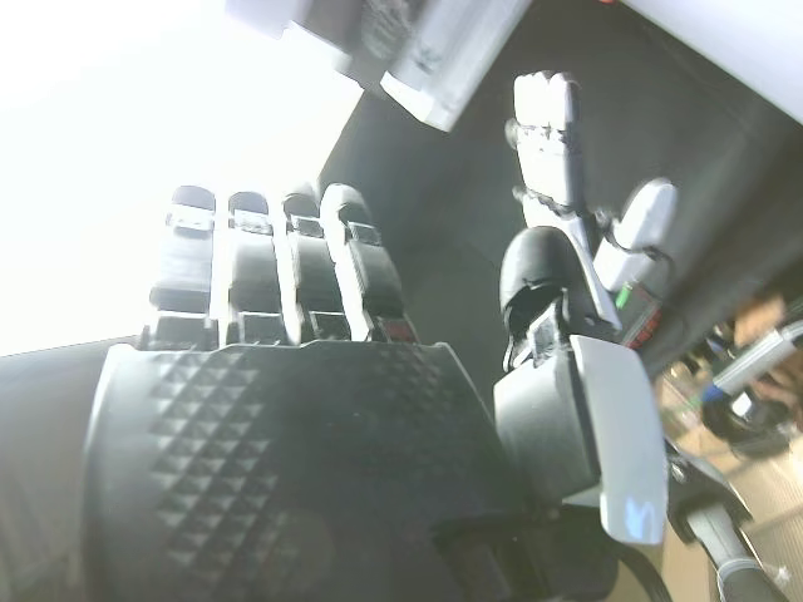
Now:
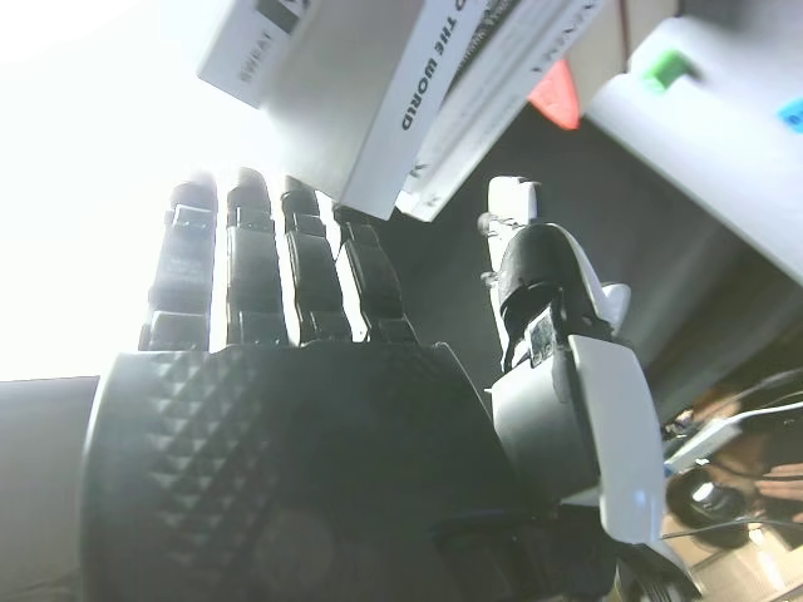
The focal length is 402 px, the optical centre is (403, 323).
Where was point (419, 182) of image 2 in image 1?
[433, 80]
